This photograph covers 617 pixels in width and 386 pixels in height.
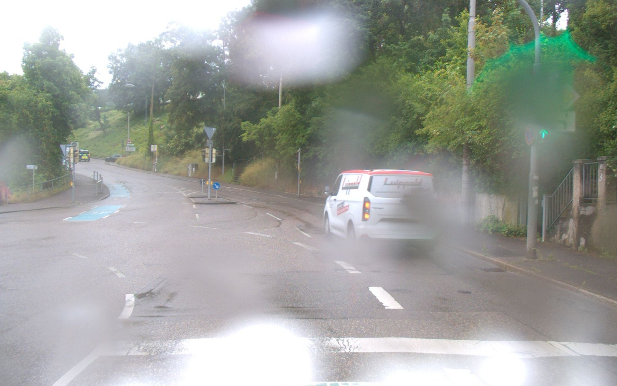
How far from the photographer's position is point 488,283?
8.82m

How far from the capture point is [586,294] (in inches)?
312

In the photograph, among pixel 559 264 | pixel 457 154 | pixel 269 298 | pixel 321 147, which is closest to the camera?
pixel 269 298

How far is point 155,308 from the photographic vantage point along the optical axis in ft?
22.3

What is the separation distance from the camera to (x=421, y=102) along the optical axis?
21.7m

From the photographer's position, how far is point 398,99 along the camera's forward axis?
22143 millimetres

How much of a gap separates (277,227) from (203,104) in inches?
1520

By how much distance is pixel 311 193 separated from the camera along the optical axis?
38652mm

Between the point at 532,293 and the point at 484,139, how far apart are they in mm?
8418

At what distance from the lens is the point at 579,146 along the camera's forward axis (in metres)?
14.4

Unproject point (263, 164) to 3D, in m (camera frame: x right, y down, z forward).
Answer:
(-4.60, -2.23, 48.13)

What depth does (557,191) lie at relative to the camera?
50.0 ft

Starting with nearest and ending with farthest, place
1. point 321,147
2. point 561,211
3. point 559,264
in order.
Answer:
point 559,264
point 561,211
point 321,147

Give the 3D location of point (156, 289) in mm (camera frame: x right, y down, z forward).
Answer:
(-2456, 1477, 8127)

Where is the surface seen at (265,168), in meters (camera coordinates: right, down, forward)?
(-4.35, -1.84, 47.39)

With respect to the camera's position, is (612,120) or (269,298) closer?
(269,298)

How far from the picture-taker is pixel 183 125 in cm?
5694

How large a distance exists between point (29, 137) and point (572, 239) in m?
33.5

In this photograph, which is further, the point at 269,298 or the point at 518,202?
the point at 518,202

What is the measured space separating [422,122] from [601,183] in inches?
435

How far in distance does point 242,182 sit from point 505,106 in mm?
36243

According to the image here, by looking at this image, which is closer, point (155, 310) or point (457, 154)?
point (155, 310)

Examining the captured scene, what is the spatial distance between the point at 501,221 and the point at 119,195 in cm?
2886
